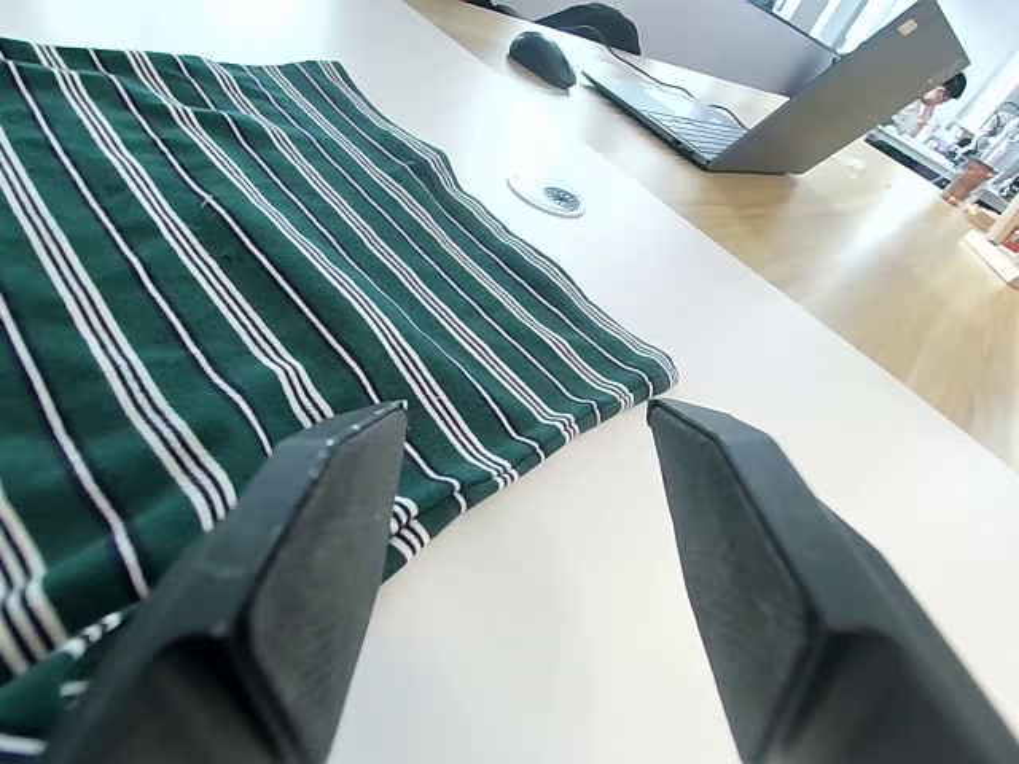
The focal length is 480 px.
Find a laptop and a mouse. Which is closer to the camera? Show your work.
Laptop: pixel (914, 54), depth: about 50.7 cm
Mouse: pixel (532, 48), depth: about 56.9 cm
Compare the depths: 50.7 < 56.9
Answer: laptop
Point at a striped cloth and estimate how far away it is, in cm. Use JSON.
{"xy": [242, 261], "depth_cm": 18.3}
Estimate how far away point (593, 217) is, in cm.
35.3
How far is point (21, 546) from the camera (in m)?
0.101
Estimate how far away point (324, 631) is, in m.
0.067
